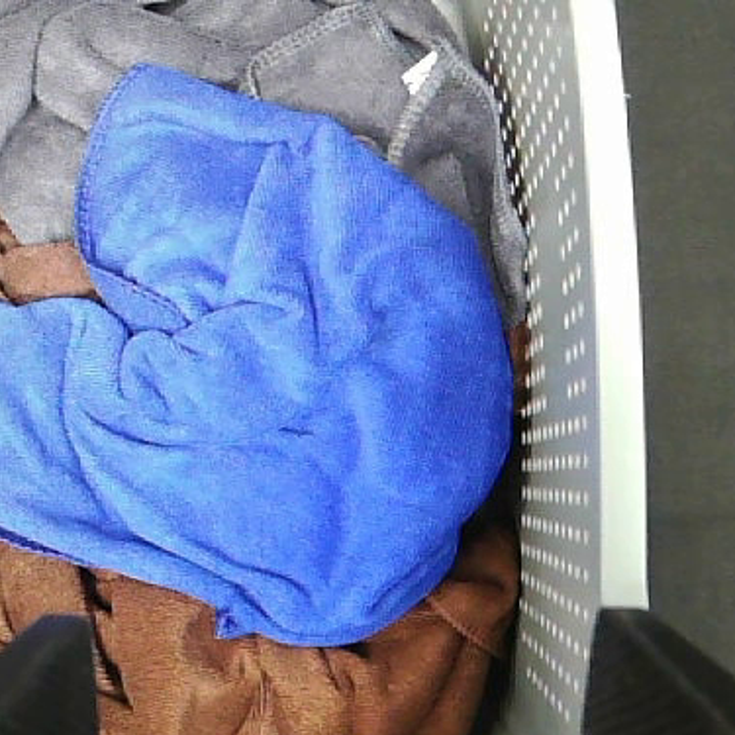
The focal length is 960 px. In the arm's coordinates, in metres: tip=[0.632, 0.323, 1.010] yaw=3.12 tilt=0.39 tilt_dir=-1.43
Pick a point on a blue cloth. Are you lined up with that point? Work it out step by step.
Blue cloth: at (269, 436)
Spot straight below the gripper: (363, 530)
Gap right in the picture ≈ -0.033 m
Gap up in the picture ≈ 0.033 m
Picture right, in the arm's axes = (cos(yaw), sin(yaw)) = (cos(3.12), sin(3.12)) = (-1.000, 0.022)
Picture up, in the arm's axes = (-sin(yaw), cos(yaw)) = (-0.022, -1.000)
Move = gap right * picture right + gap up * picture up = -0.033 * (-1.000, 0.022) + 0.033 * (-0.022, -1.000) = (0.032, -0.034) m
New position = tip + move = (0.632, 0.323) + (0.032, -0.034) = (0.664, 0.289) m
Distance to move = sqrt(0.032^2 + (-0.034)^2) = 0.047 m
Lined up (within 0.02 m)? 0.047 >= 0.02, so no
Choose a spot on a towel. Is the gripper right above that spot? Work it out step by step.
Towel: at (48, 59)
Spot straight below the gripper: (363, 530)
Gap right in the picture ≈ -0.109 m
Gap up in the picture ≈ 0.159 m
Picture right, in the arm's axes = (cos(yaw), sin(yaw)) = (cos(3.12), sin(3.12)) = (-1.000, 0.022)
Picture up, in the arm's axes = (-sin(yaw), cos(yaw)) = (-0.022, -1.000)
Move = gap right * picture right + gap up * picture up = -0.109 * (-1.000, 0.022) + 0.159 * (-0.022, -1.000) = (0.106, -0.161) m
New position = tip + move = (0.632, 0.323) + (0.106, -0.161) = (0.738, 0.162) m
Distance to move = sqrt(0.106^2 + (-0.161)^2) = 0.193 m
Lined up (within 0.02 m)? 0.193 >= 0.02, so no
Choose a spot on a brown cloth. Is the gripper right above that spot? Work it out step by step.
Brown cloth: at (220, 730)
Spot straight below the gripper: (363, 530)
Gap right in the picture ≈ -0.046 m
Gap up in the picture ≈ -0.066 m
Picture right, in the arm's axes = (cos(yaw), sin(yaw)) = (cos(3.12), sin(3.12)) = (-1.000, 0.022)
Picture up, in the arm's axes = (-sin(yaw), cos(yaw)) = (-0.022, -1.000)
Move = gap right * picture right + gap up * picture up = -0.046 * (-1.000, 0.022) + (-0.066) * (-0.022, -1.000) = (0.047, 0.065) m
New position = tip + move = (0.632, 0.323) + (0.047, 0.065) = (0.679, 0.388) m
Distance to move = sqrt(0.047^2 + 0.065^2) = 0.080 m
Lined up (within 0.02 m)? 0.080 >= 0.02, so no
